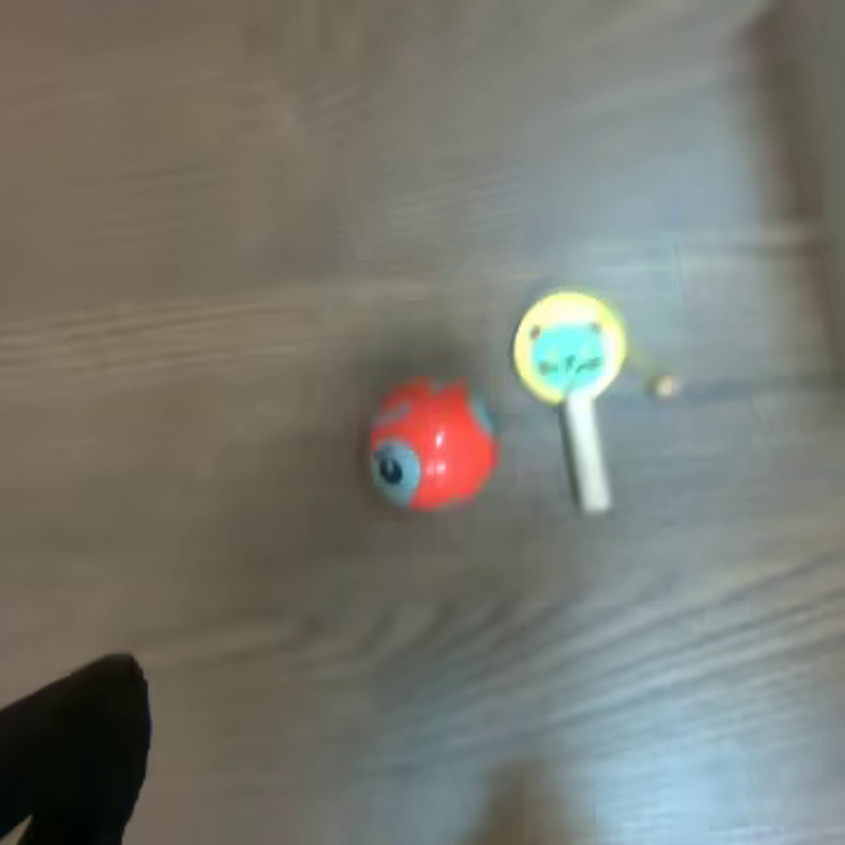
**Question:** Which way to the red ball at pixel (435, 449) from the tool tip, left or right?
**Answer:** left

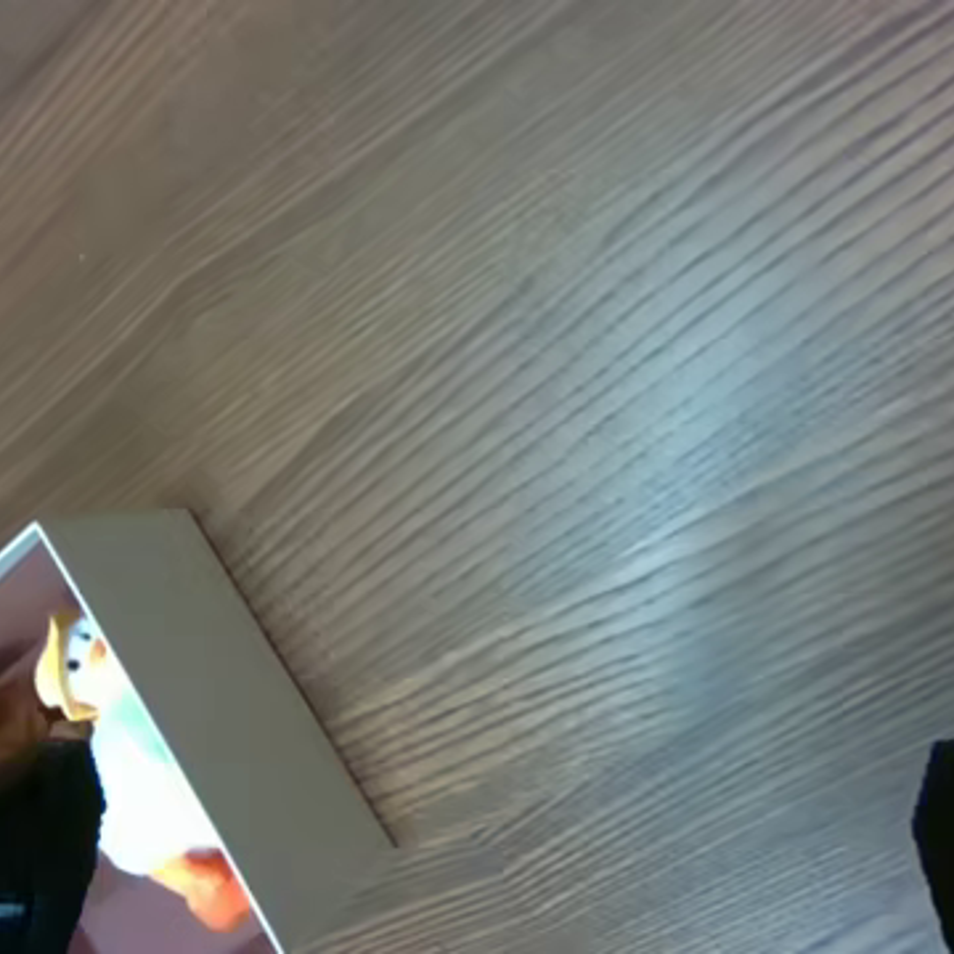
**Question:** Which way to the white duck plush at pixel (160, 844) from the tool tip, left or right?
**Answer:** left

